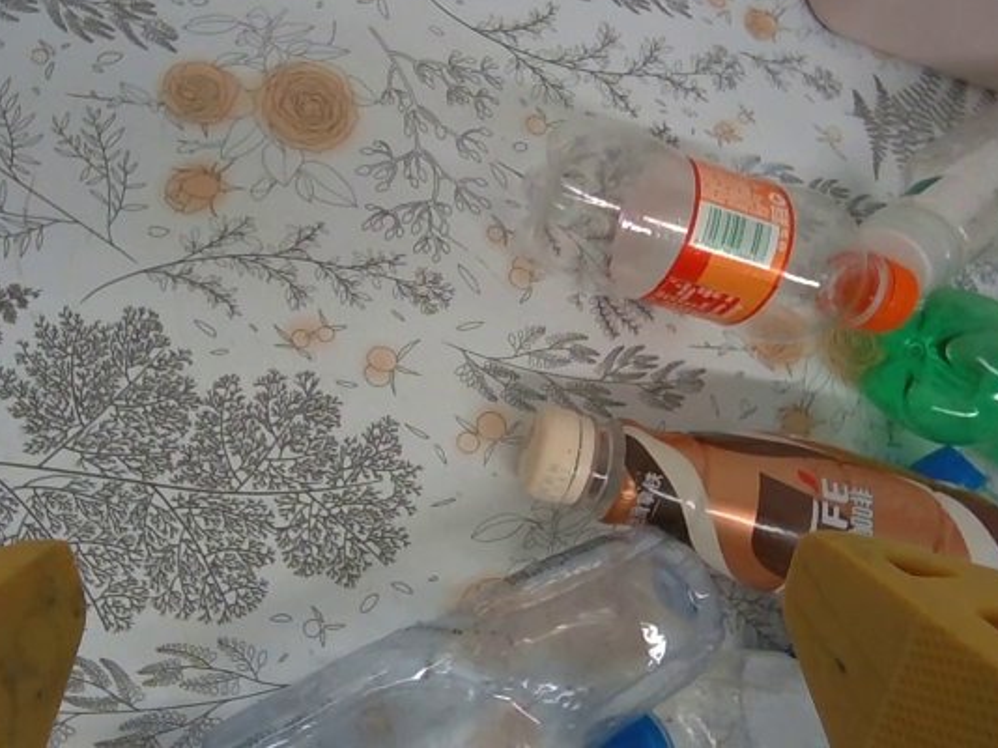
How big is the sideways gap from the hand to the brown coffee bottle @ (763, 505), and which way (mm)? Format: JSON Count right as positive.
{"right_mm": 111}
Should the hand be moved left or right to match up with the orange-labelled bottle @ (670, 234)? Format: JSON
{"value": "right"}
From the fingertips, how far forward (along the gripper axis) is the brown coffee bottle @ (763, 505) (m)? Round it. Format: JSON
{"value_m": 0.12}
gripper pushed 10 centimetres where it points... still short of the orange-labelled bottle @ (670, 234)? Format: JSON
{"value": true}
